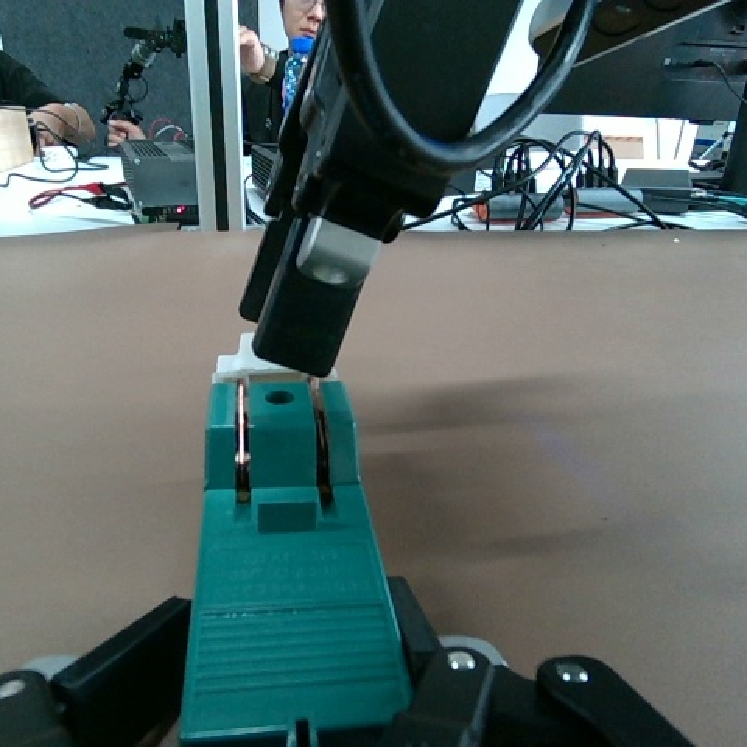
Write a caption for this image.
Robot grippers meet over a brown tabletop in a busy workspace.

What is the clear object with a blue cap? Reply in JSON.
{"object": "bottle"}

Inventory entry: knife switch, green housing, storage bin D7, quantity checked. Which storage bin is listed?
The listed storage bin is D7.

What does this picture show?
Black robot grippers are working around a green plastic device with copper contacts above a brown surface, with people, cables and electronics in the background.

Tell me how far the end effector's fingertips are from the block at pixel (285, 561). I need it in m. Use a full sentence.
The straight-line distance between the gripper tips and the block at pixel (285, 561) is 0.040 m.

